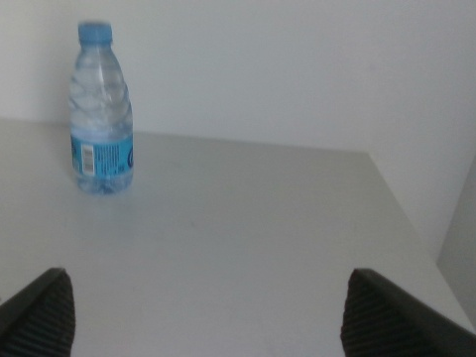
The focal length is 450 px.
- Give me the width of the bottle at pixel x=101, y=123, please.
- 5.9 cm or so.
